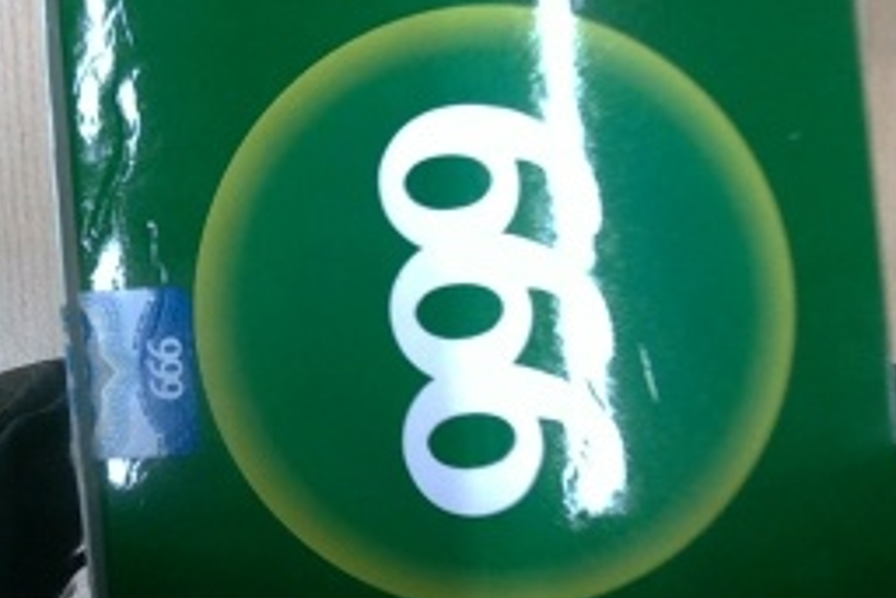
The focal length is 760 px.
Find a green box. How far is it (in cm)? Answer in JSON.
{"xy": [474, 316], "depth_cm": 6.8}
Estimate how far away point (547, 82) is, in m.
0.07
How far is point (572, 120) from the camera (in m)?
0.07
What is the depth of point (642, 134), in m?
0.07
